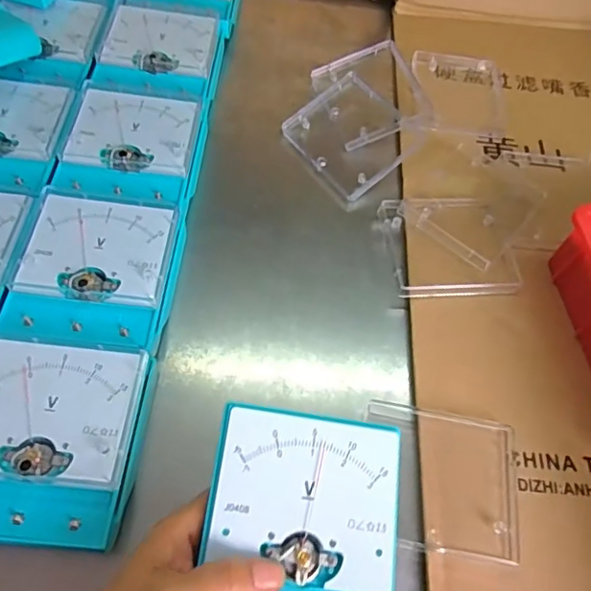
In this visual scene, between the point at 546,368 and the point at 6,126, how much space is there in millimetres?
444

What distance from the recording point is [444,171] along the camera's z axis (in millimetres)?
454

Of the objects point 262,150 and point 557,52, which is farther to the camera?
point 557,52

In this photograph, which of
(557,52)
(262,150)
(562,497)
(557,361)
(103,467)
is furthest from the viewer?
(557,52)

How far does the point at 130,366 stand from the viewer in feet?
1.069

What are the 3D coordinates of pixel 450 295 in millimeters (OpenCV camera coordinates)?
(116, 0, 398)

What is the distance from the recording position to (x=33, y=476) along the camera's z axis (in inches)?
11.51

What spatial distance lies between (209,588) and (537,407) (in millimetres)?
248

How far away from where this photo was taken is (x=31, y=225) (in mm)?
371

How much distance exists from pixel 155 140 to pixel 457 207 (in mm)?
250

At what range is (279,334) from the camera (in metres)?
0.388

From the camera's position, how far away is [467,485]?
336 millimetres

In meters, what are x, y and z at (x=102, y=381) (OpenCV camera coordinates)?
(-0.117, 0.052, 0.322)

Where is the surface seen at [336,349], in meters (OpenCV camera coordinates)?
(0.030, 0.039, 0.387)

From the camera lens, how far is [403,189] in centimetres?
45.7

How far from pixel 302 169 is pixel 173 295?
167 millimetres

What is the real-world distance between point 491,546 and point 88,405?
0.253 m

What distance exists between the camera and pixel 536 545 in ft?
1.054

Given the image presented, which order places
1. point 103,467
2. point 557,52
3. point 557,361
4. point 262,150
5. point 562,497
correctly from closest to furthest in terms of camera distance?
1. point 103,467
2. point 562,497
3. point 557,361
4. point 262,150
5. point 557,52

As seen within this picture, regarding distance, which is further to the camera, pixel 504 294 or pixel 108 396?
pixel 504 294

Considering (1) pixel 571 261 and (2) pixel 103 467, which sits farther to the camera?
(1) pixel 571 261

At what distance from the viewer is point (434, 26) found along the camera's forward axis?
1.861 ft

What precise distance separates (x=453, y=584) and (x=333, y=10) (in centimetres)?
55.3
